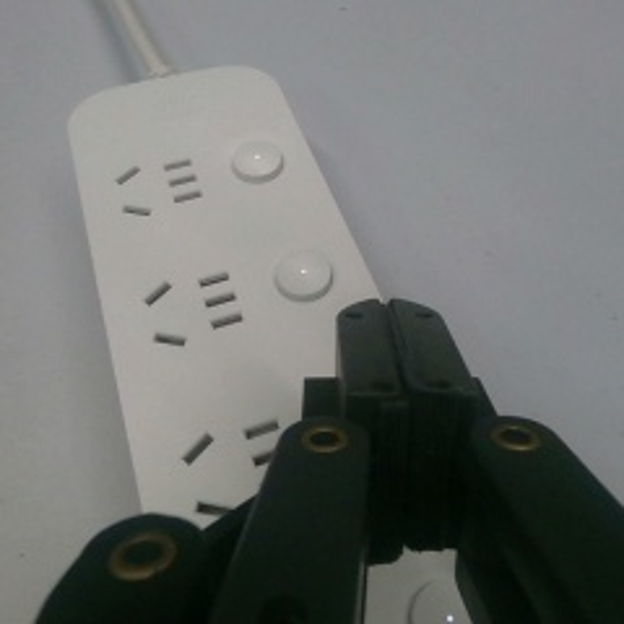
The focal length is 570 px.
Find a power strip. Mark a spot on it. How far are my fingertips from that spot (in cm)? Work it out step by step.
Where the fingertips would meet: pixel (366, 344), depth: about 11.2 cm
Power strip: pixel (191, 248), depth: about 14.8 cm
Forward = object depth - fingertip depth = 14.8 - 11.2 = 3.6 cm
Right of the fingertips: about -4.3 cm
Down from the fingertips: about -2.3 cm
Total distance = sqrt(forward^2 + right^2 + down^2) = sqrt(3.6^2 + (-4.3)^2 + (-2.3)^2) = 6.1 cm
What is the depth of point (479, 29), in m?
0.25
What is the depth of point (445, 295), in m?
0.18
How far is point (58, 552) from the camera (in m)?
0.14
